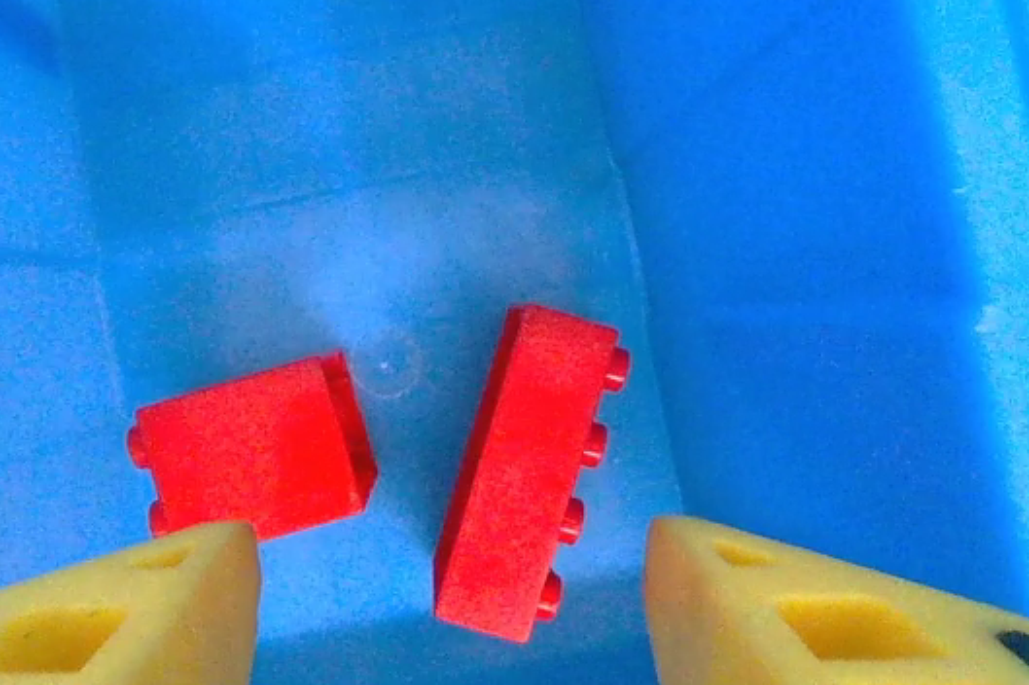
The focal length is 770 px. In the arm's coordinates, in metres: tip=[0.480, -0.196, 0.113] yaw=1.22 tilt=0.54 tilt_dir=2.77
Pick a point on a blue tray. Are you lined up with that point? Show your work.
Blue tray: at (779, 197)
Where the gripper would land: (445, 461)
Error right in the picture ≈ 0.047 m
Error up in the picture ≈ 0.047 m
Picture right, in the arm's axes = (cos(yaw), sin(yaw)) = (cos(1.22), sin(1.22)) = (0.344, 0.939)
Picture up, in the arm's axes = (-sin(yaw), cos(yaw)) = (-0.939, 0.344)
Move = error right × picture right + error up × picture up = 0.047 × (0.344, 0.939) + 0.047 × (-0.939, 0.344) = (-0.028, 0.060) m
New position = tip + move = (0.480, -0.196) + (-0.028, 0.060) = (0.452, -0.136) m
Distance to move = √((-0.028)² + 0.060²) = 0.066 m
Lined up (within 0.02 m)? 0.066 ≥ 0.02, so no
